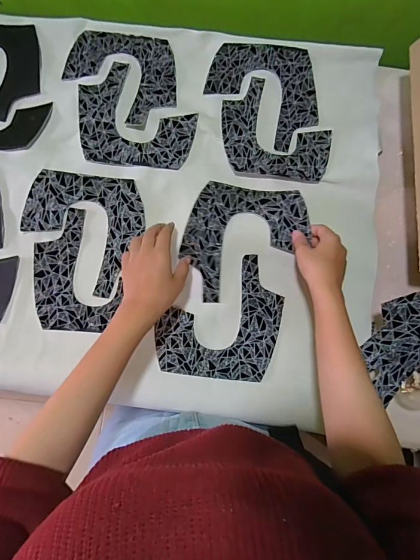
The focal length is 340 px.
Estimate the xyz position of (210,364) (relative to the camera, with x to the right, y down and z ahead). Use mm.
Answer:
(0, 124, 501)

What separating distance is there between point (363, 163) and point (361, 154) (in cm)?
1.6

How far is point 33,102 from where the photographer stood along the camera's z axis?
55.6 cm

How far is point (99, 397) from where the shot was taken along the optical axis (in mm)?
367

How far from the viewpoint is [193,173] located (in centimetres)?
53.1

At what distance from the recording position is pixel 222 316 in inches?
20.27

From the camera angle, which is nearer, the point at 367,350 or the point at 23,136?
the point at 367,350

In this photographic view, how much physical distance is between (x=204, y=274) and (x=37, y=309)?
0.831 feet

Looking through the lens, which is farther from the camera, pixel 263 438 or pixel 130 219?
pixel 130 219

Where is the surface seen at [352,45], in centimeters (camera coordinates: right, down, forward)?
(23.5, -38.9, 56.8)

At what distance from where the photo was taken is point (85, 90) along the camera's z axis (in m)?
0.544

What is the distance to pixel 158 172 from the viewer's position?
20.88 inches

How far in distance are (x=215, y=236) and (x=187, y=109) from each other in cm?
21.6

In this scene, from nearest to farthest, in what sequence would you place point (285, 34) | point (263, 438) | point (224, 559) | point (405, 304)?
point (224, 559)
point (263, 438)
point (405, 304)
point (285, 34)

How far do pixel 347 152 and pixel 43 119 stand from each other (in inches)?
19.32

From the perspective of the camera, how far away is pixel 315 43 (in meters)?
0.579

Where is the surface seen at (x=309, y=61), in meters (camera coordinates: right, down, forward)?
(0.167, -0.365, 0.574)

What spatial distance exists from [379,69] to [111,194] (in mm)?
490

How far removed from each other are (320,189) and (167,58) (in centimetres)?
33.8

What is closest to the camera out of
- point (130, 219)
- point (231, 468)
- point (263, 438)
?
point (231, 468)

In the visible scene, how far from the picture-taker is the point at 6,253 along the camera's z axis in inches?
20.63

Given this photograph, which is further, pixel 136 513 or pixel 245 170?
pixel 245 170

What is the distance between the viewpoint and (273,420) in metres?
0.476
